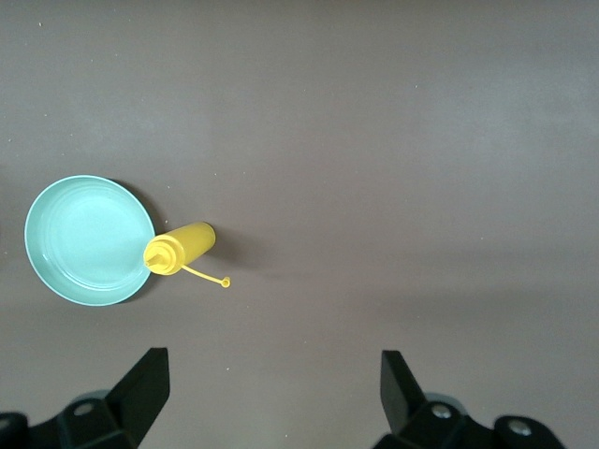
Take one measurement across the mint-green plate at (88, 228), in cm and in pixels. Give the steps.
Physical size ≈ 19.5 cm
Opposite edges: (80, 303), (96, 177)
Size in pixels = sqrt((96 - 80)^2 + (303 - 177)^2) = 127 px
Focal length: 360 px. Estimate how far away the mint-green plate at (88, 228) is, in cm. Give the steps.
Depth = focal length * physical size / size in pixels = 360 * 19.5 / 127 = 55.3 cm
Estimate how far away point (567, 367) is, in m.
0.560
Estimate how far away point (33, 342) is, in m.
0.588
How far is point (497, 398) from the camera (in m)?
0.572
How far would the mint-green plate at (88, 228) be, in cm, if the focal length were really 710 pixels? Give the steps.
Depth = focal length * physical size / size in pixels = 710 * 19.5 / 127 = 109.0 cm
